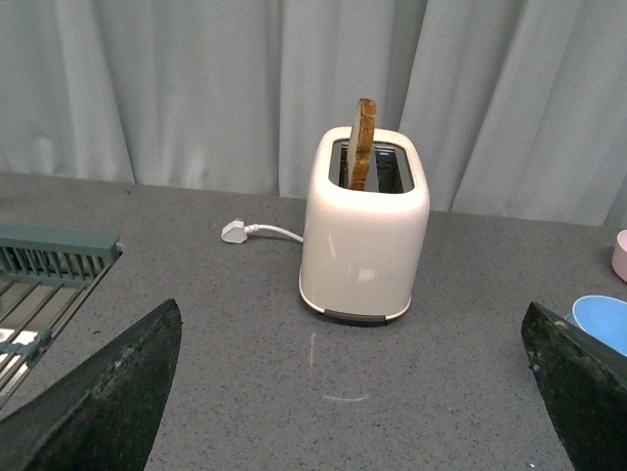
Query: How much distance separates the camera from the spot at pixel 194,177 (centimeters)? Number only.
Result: 75.4
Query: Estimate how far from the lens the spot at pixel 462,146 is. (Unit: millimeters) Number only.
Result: 668
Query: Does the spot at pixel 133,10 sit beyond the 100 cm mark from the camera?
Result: Nope.
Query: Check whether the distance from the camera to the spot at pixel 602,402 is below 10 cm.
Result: Yep.
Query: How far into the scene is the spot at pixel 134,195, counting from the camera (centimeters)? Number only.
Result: 72.1
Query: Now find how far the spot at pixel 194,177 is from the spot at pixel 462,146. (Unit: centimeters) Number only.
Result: 47.3
